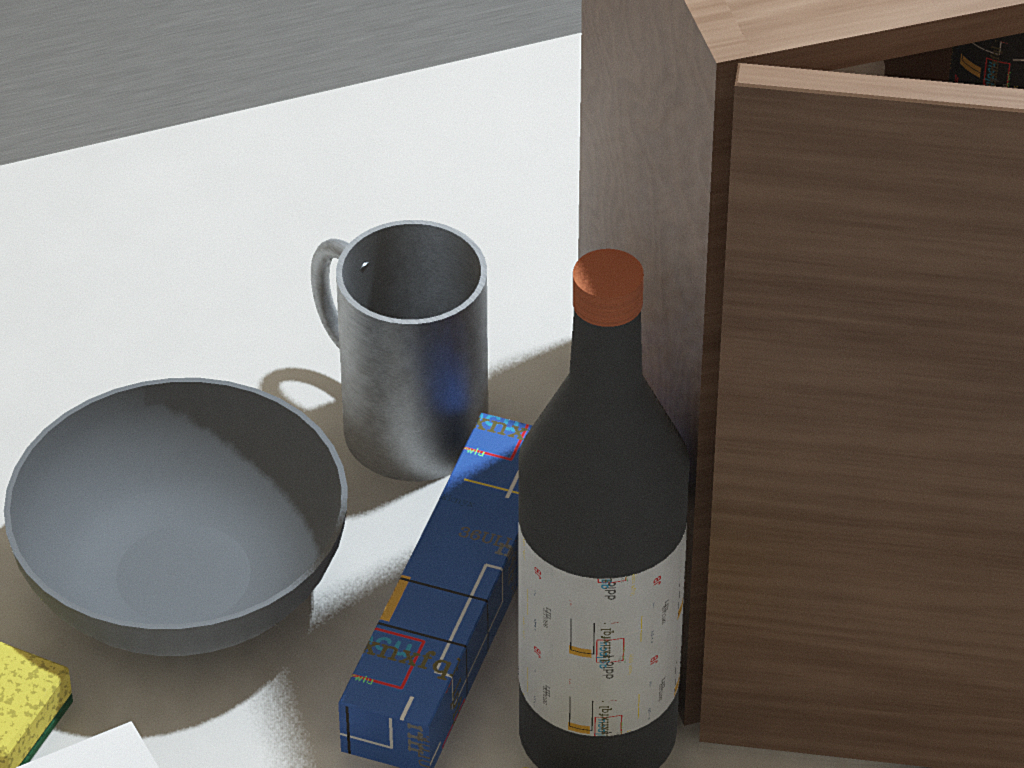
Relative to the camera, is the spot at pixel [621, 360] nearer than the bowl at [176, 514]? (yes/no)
yes
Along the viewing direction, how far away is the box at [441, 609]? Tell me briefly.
It's roughly 1.76 m from the lens.
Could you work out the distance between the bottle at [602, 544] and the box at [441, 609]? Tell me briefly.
Just about 0.17 m.
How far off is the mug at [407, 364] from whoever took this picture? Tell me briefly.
The depth is 1.81 m.
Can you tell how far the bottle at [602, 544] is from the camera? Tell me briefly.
I'd estimate 1.61 m.
